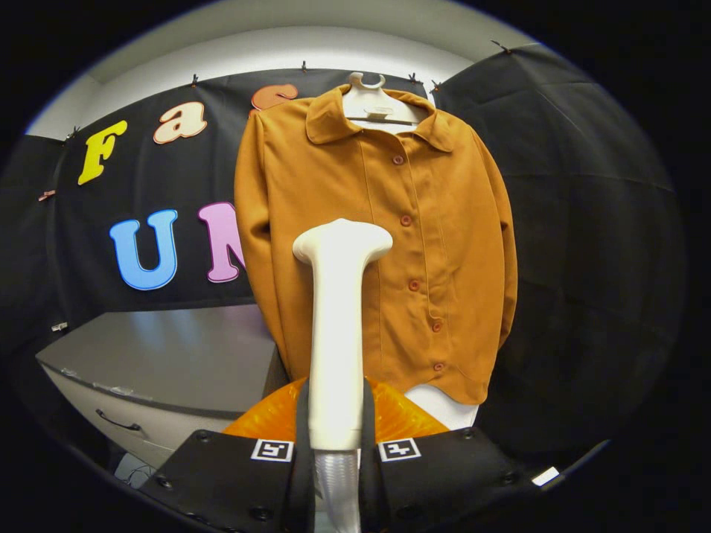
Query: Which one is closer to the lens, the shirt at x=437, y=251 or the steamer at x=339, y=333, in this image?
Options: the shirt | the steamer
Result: the steamer
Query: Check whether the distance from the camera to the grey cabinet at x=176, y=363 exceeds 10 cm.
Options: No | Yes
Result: Yes
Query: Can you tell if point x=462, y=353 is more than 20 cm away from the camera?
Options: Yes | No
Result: Yes
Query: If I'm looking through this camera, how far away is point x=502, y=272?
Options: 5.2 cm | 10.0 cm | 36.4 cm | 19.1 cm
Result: 36.4 cm
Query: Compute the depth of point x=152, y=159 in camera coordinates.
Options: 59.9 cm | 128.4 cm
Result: 59.9 cm
